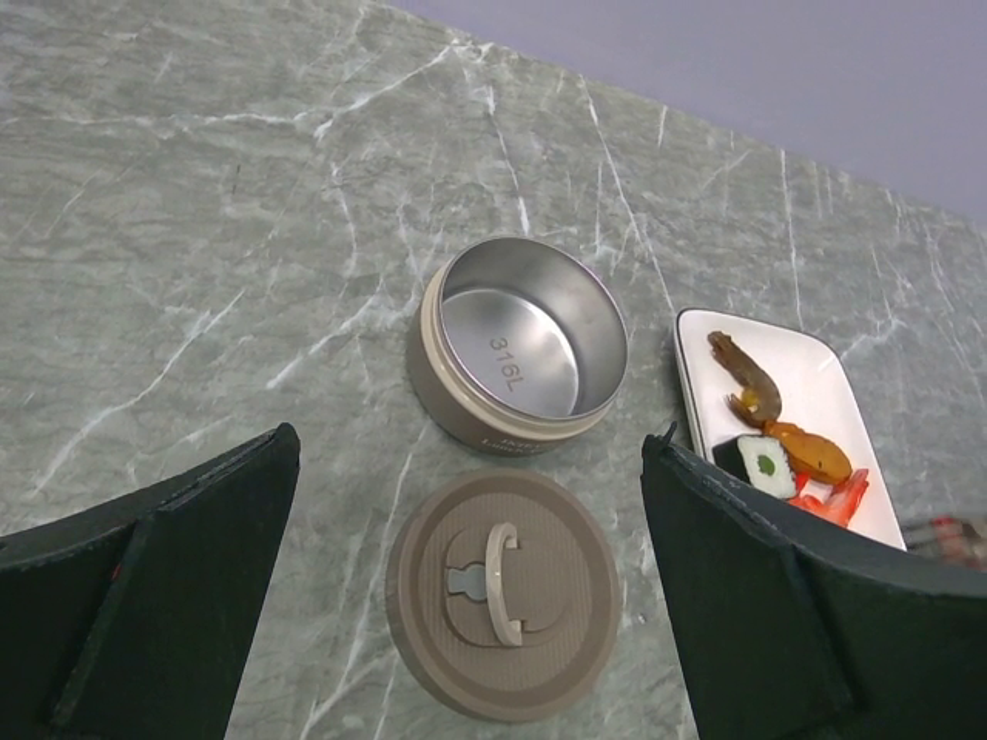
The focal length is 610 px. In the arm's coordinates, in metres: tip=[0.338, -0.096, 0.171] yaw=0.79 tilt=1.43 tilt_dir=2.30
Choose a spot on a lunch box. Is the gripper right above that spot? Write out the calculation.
Lunch box: at (522, 352)
Where the gripper would land: (339, 573)
Error right in the image: about 0.085 m
Error up in the image: about 0.133 m
Image right, in the arm's axes = (cos(yaw), sin(yaw)) = (cos(0.79), sin(0.79)) = (0.704, 0.710)
Image up, in the arm's axes = (-sin(yaw), cos(yaw)) = (-0.710, 0.704)
Move = error right * image right + error up * image up = 0.085 * (0.704, 0.710) + 0.133 * (-0.710, 0.704) = (-0.035, 0.154) m
Goal = tip + move = (0.338, -0.096) + (-0.035, 0.154) = (0.303, 0.058) m
Distance to move = sqrt((-0.035)^2 + 0.154^2) = 0.158 m
Lined up (within 0.02 m)? 0.158 >= 0.02, so no
